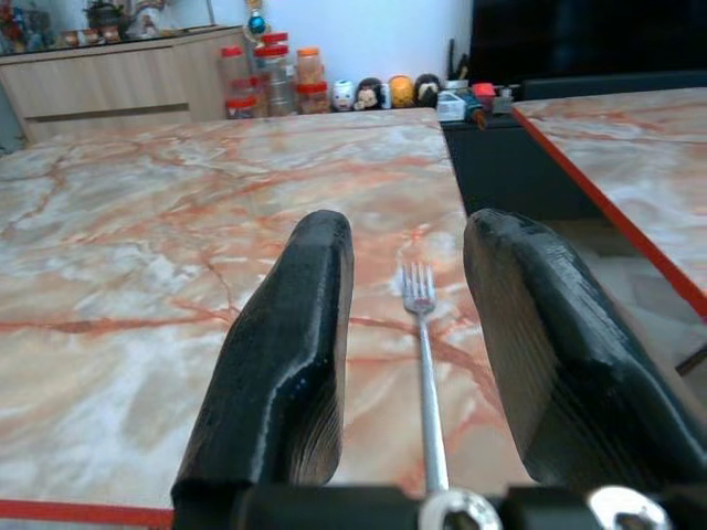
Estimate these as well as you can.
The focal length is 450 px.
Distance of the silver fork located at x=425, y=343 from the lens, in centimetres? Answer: Around 27.0 centimetres
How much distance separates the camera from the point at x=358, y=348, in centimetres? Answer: Around 27.3 centimetres
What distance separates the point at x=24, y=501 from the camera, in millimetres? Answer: Around 207 millimetres
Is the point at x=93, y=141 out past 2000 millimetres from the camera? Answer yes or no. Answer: No
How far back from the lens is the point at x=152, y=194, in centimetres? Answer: Around 55.7 centimetres
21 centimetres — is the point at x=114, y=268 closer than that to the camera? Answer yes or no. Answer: No
